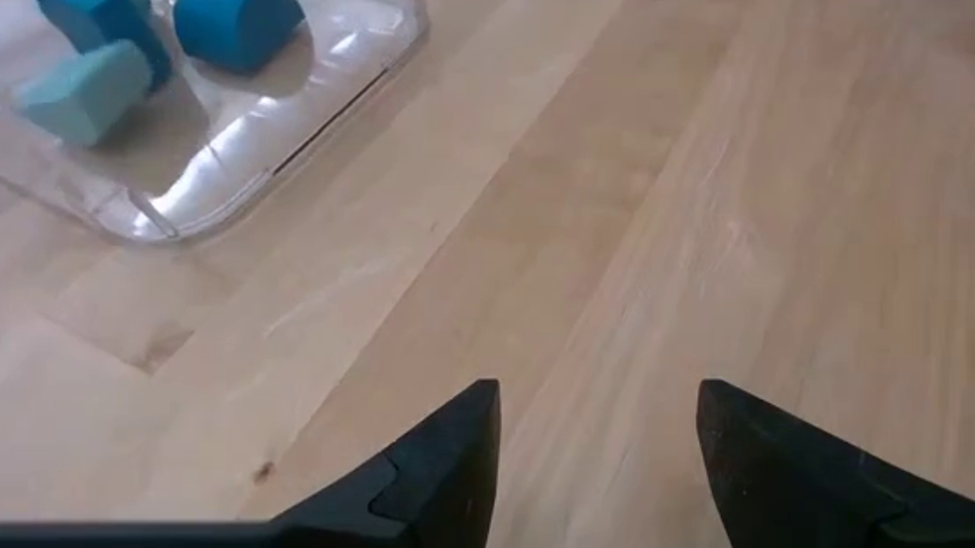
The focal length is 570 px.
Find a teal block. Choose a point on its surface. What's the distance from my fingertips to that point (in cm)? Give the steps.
Where the fingertips would meet: pixel (594, 414), depth ≈ 11.0 cm
Teal block: pixel (75, 101), depth ≈ 18.3 cm
Ahead = object depth - fingertip depth = 18.3 - 11.0 = 7.3 cm
Right of the fingertips ≈ -16.1 cm
Down from the fingertips ≈ -8.8 cm
Total distance = √(ahead² + right² + down²) = √(7.3² + (-16.1)² + (-8.8)²) = 19.7 cm
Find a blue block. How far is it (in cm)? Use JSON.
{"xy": [237, 23], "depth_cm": 20.7}
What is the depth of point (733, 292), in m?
0.154
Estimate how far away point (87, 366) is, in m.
0.152
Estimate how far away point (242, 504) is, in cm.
12.9
